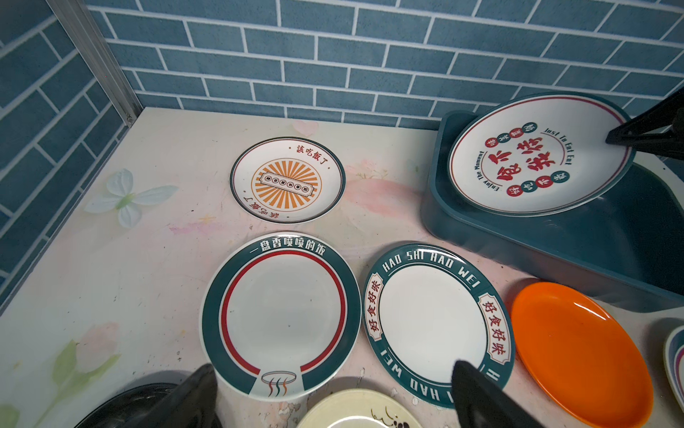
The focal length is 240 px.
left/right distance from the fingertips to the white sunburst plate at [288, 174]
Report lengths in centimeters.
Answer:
It's 7.0 cm to the left.
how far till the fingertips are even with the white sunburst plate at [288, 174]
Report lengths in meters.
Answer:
Looks like 0.344 m.
